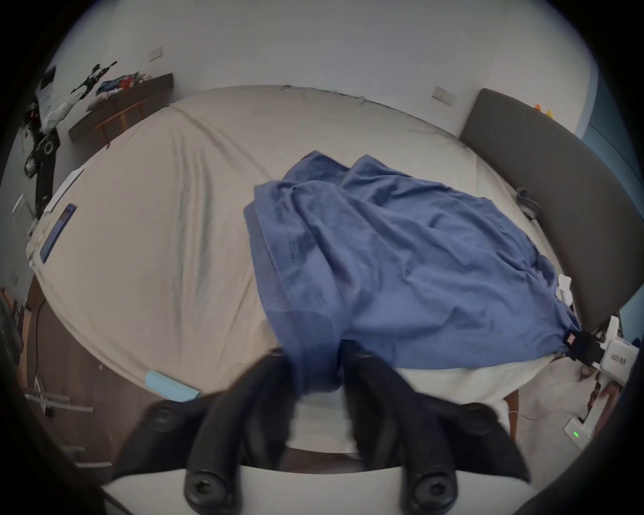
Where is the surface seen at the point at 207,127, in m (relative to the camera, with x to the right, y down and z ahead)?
(-0.303, -0.346, 0.365)

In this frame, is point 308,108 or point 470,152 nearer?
point 308,108

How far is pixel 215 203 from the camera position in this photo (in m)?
0.214

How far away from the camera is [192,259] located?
169mm

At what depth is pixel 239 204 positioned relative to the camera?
0.219 metres

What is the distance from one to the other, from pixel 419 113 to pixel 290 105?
1.014m

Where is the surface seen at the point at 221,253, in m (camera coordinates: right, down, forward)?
(-0.103, -0.005, 0.178)

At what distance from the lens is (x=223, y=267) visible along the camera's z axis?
0.170 metres

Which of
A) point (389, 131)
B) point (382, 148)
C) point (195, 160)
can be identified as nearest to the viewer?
point (195, 160)

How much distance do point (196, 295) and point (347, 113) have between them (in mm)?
759

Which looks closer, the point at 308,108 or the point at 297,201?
the point at 297,201

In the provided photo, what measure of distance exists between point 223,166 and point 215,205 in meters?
0.098

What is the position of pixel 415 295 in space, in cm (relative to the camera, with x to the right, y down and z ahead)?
(8.7, 3.5, 16.1)

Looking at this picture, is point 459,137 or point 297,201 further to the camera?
point 459,137

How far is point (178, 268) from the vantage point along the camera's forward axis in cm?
16.0

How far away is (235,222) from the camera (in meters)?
0.202

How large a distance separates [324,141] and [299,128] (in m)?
0.098

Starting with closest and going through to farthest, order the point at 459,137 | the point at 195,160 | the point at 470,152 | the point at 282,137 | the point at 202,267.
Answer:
1. the point at 202,267
2. the point at 195,160
3. the point at 282,137
4. the point at 470,152
5. the point at 459,137

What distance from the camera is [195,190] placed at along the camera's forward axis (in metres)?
0.222

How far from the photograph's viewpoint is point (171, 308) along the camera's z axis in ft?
0.450

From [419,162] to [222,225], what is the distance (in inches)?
18.28

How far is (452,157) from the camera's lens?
1.766 ft

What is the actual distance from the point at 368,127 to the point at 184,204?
554 mm
